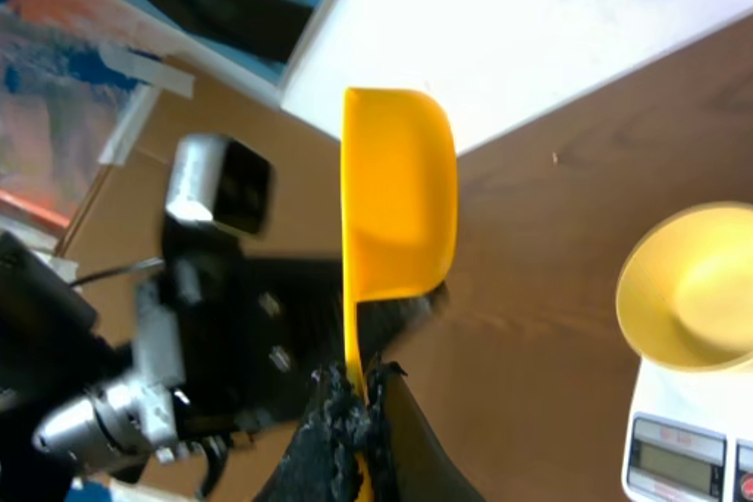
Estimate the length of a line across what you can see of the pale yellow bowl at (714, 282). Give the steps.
Actual span ~ 11.1 cm
Edge pixels: (714, 205), (720, 369)
Span in the image = sqrt((720 - 714)**2 + (369 - 205)**2) = 164 px
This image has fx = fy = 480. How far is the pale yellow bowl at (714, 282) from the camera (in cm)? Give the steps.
Distance from the camera = focal length * actual span / span in the image = 480 * 11.1 / 164 = 32.5 cm
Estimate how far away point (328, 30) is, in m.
0.768
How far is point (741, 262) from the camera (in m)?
0.331
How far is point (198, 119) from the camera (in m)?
1.000
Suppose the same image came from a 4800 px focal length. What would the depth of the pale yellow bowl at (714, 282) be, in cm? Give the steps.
Distance from the camera = focal length * actual span / span in the image = 4800 * 11.1 / 164 = 324.9 cm
